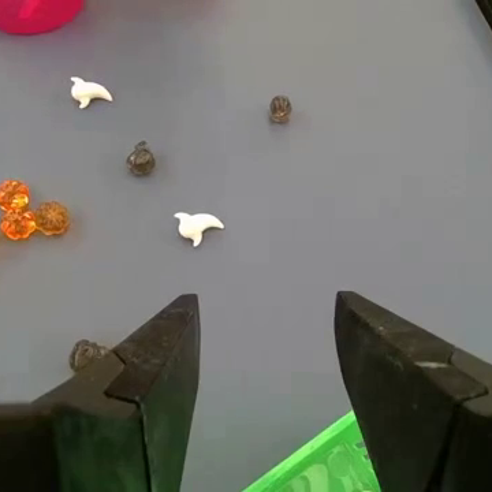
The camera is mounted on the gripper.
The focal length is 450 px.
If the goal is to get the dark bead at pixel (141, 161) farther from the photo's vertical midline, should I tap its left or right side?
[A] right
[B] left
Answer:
[A] right
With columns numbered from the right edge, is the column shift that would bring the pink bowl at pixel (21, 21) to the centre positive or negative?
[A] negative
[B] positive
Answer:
[A] negative
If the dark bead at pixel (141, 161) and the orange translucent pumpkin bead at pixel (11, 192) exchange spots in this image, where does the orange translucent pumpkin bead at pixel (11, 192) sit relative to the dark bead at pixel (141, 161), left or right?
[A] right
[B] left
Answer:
[A] right
